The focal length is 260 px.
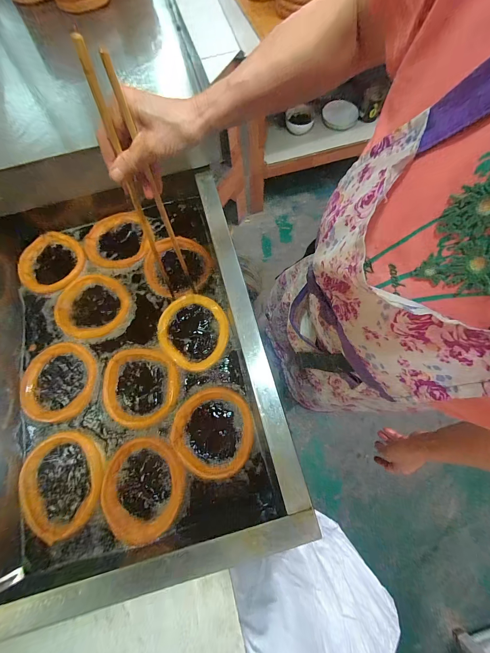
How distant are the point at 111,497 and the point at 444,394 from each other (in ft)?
1.910

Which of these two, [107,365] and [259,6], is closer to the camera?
[107,365]

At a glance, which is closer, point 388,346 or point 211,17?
point 388,346

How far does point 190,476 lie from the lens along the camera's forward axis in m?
0.509

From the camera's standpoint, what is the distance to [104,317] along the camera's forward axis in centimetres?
62.2

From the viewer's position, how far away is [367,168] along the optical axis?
0.699 ft

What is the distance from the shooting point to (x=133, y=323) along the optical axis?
2.025 feet

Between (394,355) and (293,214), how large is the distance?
4.981ft

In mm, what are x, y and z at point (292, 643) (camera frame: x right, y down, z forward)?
(90, 605, 503)

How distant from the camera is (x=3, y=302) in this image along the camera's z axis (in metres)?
0.629

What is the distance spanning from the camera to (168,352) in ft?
1.919

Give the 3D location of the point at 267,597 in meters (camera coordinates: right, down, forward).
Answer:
(0.045, 0.533, 0.520)

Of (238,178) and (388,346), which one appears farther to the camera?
(238,178)

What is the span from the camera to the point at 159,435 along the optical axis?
1.756 ft

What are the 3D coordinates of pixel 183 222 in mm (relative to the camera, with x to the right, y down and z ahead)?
(-163, -277, 703)

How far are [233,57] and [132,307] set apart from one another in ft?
3.085

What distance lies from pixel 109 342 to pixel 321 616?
0.756 m

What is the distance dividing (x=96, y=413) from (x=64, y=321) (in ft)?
0.781

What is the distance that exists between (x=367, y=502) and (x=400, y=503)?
0.153 m

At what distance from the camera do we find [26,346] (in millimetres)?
619

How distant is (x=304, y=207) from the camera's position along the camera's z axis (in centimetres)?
158.4

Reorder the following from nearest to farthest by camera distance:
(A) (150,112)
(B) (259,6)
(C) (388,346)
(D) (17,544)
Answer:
(C) (388,346), (A) (150,112), (D) (17,544), (B) (259,6)

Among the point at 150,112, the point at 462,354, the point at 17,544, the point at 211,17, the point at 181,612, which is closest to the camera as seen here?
the point at 462,354
